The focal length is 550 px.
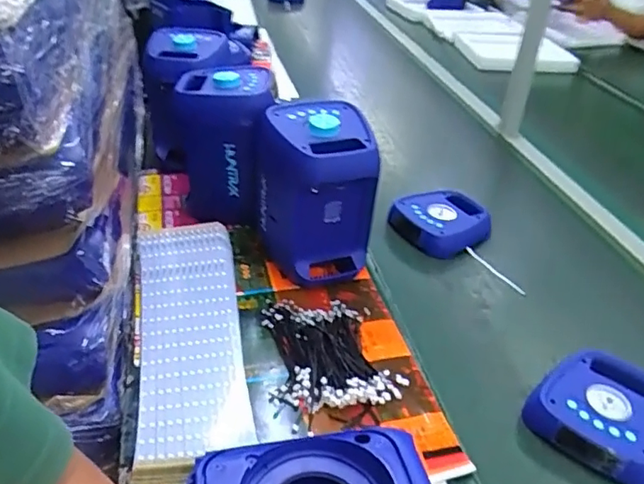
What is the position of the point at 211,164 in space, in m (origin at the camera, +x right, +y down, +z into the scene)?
(-0.185, -0.130, 0.927)

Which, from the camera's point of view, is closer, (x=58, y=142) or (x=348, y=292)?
(x=58, y=142)

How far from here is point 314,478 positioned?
54.9 cm

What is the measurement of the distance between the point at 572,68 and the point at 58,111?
4.728 ft

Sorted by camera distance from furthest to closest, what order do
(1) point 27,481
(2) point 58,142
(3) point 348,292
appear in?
(3) point 348,292
(2) point 58,142
(1) point 27,481

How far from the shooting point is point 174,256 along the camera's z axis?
0.863 meters

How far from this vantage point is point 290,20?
6.196 ft

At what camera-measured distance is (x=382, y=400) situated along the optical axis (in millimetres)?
699

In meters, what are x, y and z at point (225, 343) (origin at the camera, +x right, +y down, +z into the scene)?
(-0.132, 0.139, 0.751)

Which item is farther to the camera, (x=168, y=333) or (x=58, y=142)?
(x=168, y=333)

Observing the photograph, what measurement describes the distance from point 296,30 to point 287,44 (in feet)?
0.187

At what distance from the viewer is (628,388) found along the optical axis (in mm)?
711

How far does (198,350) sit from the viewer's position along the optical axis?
2.415 feet

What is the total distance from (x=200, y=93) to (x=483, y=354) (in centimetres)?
60.6

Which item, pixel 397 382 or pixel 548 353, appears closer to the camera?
pixel 397 382

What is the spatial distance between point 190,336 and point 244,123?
12.54 inches

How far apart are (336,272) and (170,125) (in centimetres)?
41.4

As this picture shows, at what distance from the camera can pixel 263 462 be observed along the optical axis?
53.1 cm

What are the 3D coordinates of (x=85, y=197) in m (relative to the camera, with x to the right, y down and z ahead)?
(-0.250, -0.047, 0.584)

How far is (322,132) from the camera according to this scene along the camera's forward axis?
76.4 centimetres

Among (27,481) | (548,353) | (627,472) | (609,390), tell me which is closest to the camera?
(27,481)

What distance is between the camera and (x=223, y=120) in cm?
85.4

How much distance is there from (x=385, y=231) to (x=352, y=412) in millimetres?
434
